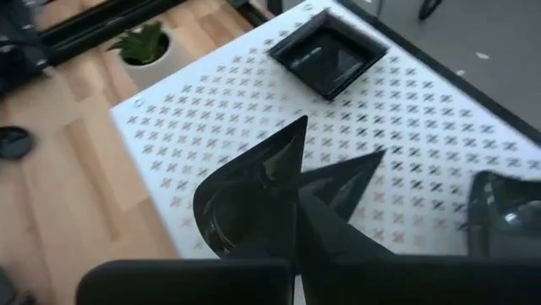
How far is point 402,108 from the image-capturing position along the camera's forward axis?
0.630 ft

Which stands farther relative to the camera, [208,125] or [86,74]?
[86,74]

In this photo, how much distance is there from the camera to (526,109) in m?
1.251

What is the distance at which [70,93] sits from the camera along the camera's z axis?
419 millimetres

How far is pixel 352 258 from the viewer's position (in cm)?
5.7

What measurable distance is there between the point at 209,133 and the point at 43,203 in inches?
11.32

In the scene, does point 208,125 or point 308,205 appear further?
point 208,125

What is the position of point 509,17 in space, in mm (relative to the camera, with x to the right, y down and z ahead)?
(1335, -758, 1507)

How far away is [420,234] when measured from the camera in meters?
0.155

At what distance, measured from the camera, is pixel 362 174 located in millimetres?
172

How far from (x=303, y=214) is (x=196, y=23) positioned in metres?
0.467

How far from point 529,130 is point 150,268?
165.9 centimetres

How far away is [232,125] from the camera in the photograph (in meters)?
0.200

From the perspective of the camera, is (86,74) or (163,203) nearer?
(163,203)

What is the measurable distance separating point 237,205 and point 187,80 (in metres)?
0.118

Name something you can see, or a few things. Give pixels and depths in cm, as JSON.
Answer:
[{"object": "leaf plate", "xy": [507, 211], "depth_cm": 13.7}, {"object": "black teardrop plate", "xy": [249, 203], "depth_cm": 16.3}]

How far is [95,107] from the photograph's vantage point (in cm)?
40.2

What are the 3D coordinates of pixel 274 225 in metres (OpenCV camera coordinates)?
(0.002, 0.019, 0.073)
